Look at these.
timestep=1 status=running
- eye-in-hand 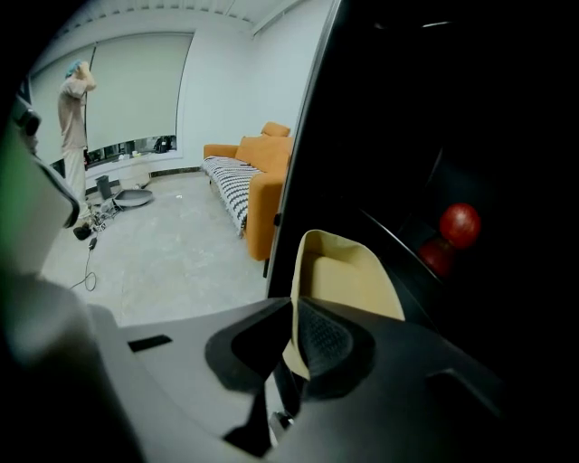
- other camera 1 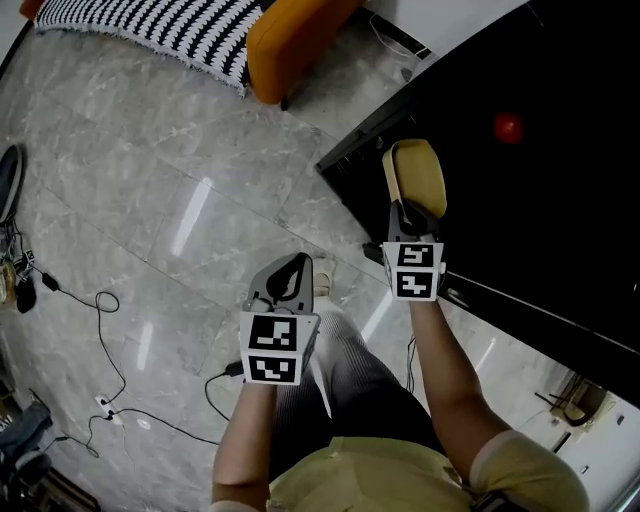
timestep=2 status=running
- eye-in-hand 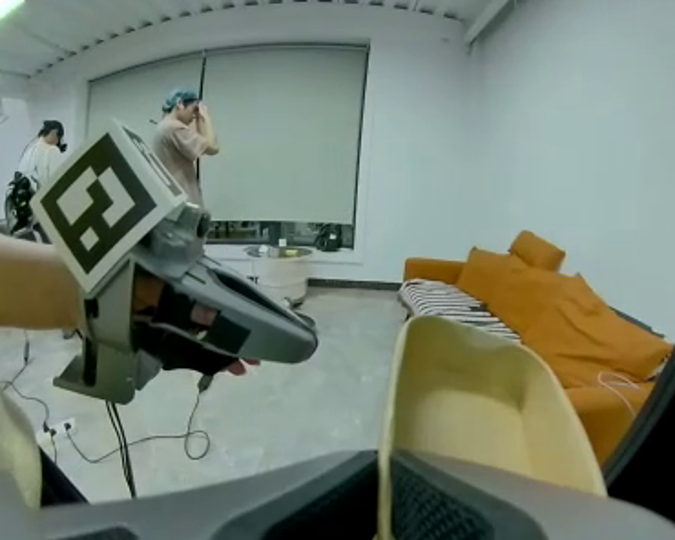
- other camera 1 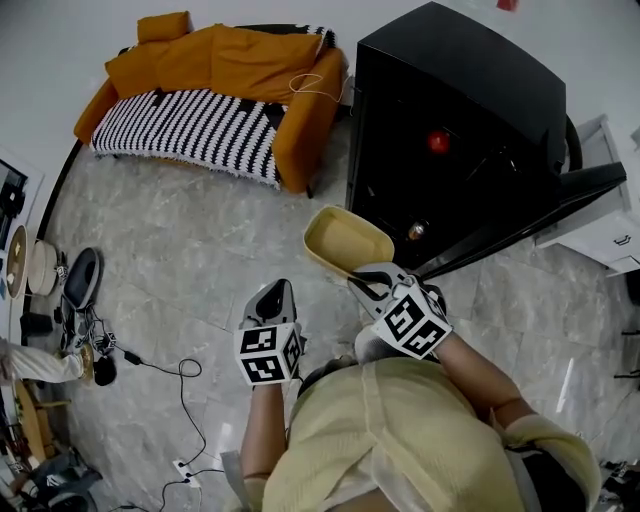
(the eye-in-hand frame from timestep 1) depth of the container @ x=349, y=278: 17.0 cm
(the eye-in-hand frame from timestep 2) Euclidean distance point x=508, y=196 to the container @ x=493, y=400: 192.4 cm
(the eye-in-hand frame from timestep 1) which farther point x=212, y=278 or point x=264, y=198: point x=212, y=278
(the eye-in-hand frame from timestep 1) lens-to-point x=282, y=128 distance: 113.1 cm
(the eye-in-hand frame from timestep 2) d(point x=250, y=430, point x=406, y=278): 142.5 cm
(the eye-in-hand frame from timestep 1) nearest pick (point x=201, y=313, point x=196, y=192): point x=201, y=313
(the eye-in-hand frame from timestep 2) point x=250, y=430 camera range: 102.4 cm
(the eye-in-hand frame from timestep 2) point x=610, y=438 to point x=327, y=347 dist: 150.8 cm
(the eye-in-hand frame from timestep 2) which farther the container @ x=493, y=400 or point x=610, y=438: point x=610, y=438
